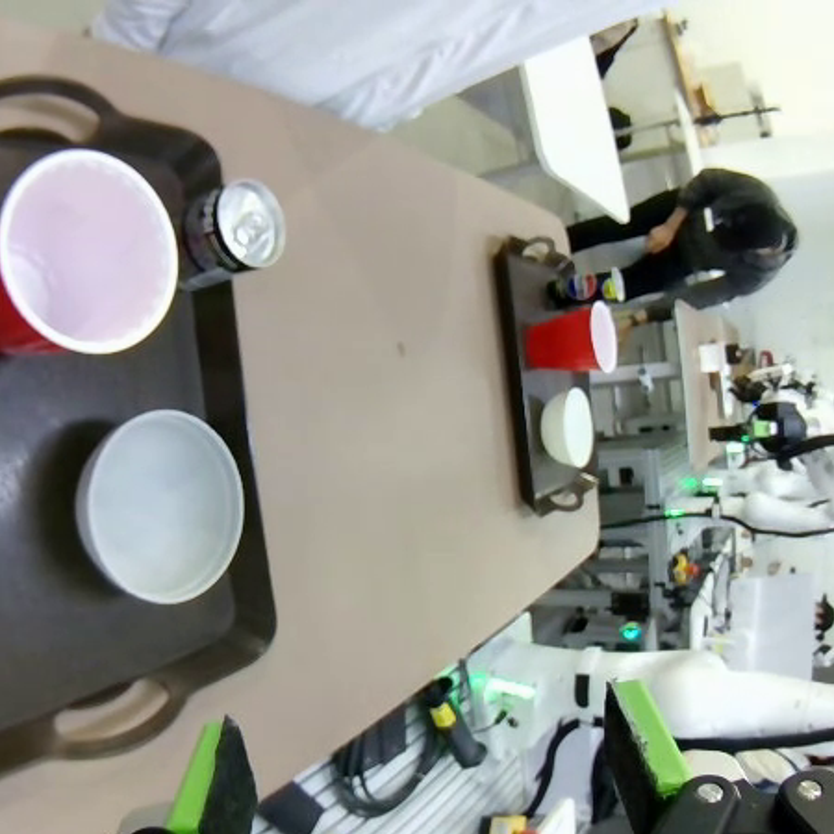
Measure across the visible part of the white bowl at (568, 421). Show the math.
True size ~ 10.2 cm
Opposite edges: (568, 391), (568, 464)
Size in the image = 464 - 391 = 73 px
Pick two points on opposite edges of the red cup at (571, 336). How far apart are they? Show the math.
True size ~ 8.1 cm
Opposite edges: (571, 312), (571, 369)
Size in the image = 369 - 312 = 57 px
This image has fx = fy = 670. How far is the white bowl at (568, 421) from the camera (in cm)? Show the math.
Depth = focal length * true size / size in the image = 670 * 10.2 / 73 = 93.6 cm
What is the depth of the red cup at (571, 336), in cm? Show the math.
Depth = focal length * true size / size in the image = 670 * 8.1 / 57 = 95.2 cm
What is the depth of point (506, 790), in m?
1.158
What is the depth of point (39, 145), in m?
0.356
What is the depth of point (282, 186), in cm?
54.5
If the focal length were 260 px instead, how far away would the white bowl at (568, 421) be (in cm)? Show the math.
Depth = focal length * true size / size in the image = 260 * 10.2 / 73 = 36.3 cm
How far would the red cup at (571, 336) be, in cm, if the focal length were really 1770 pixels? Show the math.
Depth = focal length * true size / size in the image = 1770 * 8.1 / 57 = 251.5 cm
